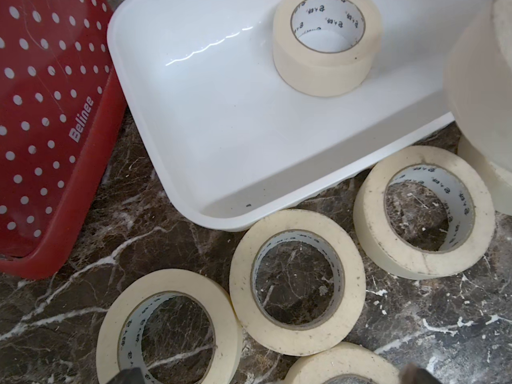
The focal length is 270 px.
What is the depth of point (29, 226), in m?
0.223
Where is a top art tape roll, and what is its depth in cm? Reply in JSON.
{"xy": [328, 24], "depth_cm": 32.7}
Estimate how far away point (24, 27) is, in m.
0.191
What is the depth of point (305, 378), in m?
0.212
